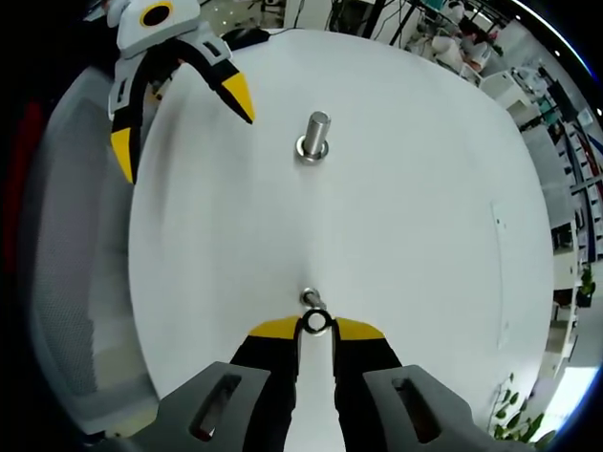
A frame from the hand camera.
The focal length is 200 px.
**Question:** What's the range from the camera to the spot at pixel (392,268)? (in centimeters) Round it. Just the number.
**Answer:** 21

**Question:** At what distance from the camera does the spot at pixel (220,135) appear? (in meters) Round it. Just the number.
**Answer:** 0.22

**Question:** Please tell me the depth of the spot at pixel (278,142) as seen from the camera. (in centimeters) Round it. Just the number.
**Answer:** 23

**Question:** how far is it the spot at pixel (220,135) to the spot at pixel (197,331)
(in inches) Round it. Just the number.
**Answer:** 9

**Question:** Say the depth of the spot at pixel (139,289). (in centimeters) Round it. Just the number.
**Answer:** 18

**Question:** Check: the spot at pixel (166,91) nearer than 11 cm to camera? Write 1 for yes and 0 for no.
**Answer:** 0

